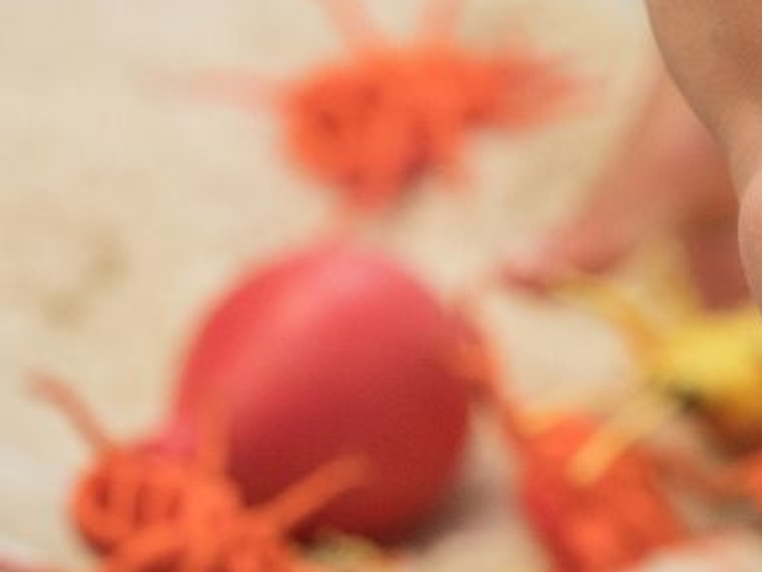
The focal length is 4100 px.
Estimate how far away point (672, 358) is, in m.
0.784
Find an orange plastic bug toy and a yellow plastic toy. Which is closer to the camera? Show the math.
Orange plastic bug toy: pixel (402, 93), depth ≈ 88.4 cm
Yellow plastic toy: pixel (702, 362), depth ≈ 77.8 cm
Compare the depths: 77.8 < 88.4
Answer: yellow plastic toy
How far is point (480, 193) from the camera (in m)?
0.879
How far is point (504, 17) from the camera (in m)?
0.939
